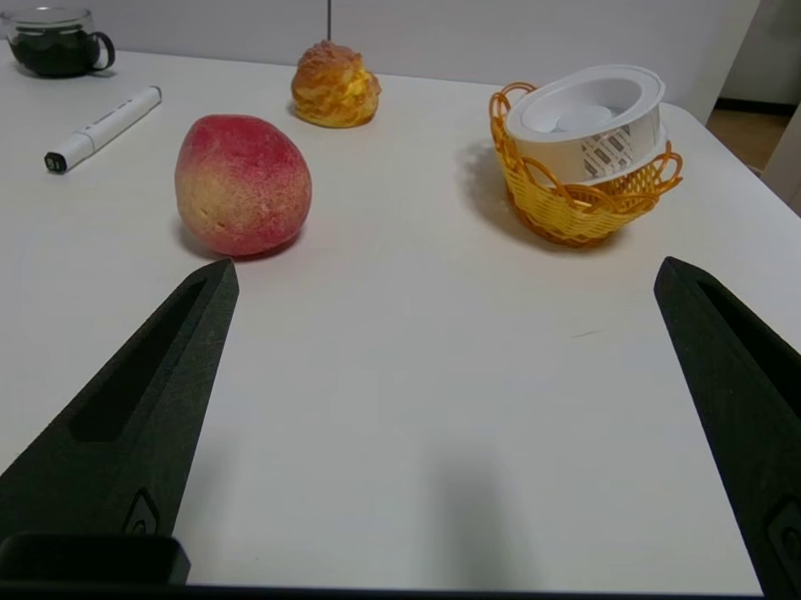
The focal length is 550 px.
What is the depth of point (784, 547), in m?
0.076
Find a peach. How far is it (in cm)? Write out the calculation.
Position in the image: (240, 169)
Endpoints: (243, 115), (243, 255)
Apparent size = 255 − 115 = 140 px
Physical size ≈ 7.5 cm
Distance from the camera = focal length × physical size / apparent size = 550 × 7.5 / 140 = 29.5 cm
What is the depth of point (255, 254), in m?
0.327
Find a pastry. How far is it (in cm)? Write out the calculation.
Position in the image: (334, 85)
Endpoints: (296, 73), (376, 100)
Apparent size = √((376 − 296)² + (100 − 73)²) = 84 px
Physical size ≈ 7.2 cm
Distance from the camera = focal length × physical size / apparent size = 550 × 7.2 / 84 = 47.1 cm
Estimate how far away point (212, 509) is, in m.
0.201
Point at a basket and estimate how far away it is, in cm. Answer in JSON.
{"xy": [575, 213], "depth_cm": 33.0}
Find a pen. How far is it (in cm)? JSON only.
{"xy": [85, 141], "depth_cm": 39.8}
